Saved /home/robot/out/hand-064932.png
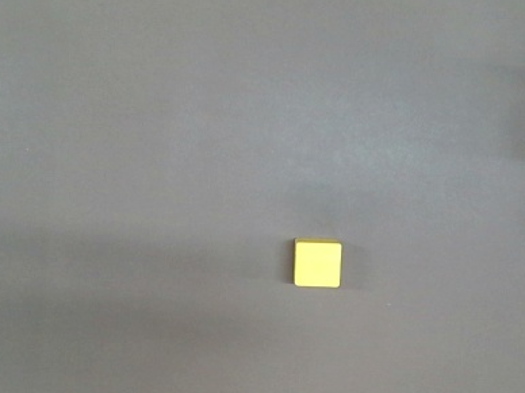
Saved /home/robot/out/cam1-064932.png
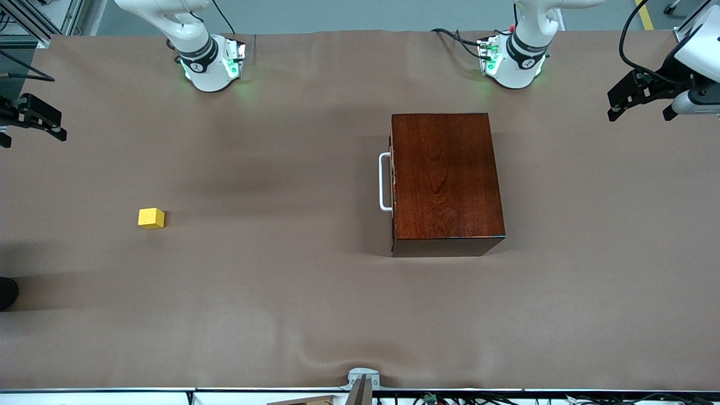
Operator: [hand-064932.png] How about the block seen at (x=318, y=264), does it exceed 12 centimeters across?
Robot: no
